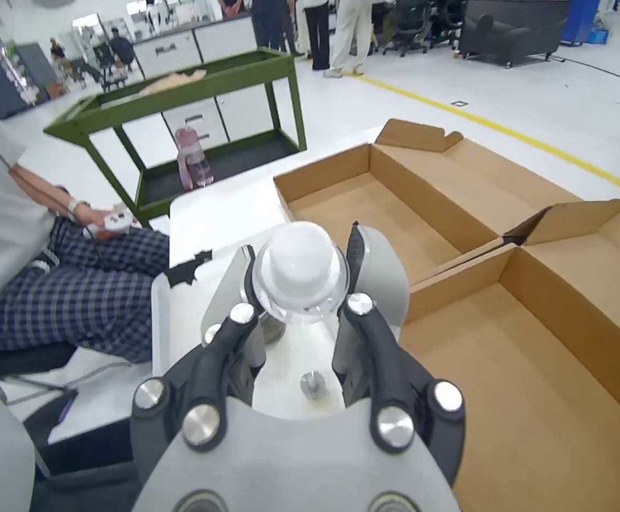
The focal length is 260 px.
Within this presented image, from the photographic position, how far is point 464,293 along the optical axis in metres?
0.332

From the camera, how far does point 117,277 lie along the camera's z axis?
1.966 ft

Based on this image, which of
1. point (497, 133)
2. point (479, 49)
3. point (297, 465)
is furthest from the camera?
point (479, 49)

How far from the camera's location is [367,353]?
7.7 centimetres

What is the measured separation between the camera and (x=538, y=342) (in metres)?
0.285

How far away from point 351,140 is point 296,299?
2.185 ft

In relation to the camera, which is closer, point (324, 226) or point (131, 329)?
point (324, 226)

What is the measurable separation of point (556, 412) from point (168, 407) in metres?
0.352

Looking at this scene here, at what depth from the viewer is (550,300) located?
281mm

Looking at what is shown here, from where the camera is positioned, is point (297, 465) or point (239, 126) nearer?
point (297, 465)

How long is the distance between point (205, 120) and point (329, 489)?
7.211 ft

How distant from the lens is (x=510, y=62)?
105.18 inches

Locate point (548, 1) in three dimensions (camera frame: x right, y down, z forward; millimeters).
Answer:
(2645, -2794, 2335)

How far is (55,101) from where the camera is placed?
12.708 ft

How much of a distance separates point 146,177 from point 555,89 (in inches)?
136.74

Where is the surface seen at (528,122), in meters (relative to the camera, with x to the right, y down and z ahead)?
(1.662, -1.010, 1.804)

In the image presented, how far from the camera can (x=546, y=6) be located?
2.357 m
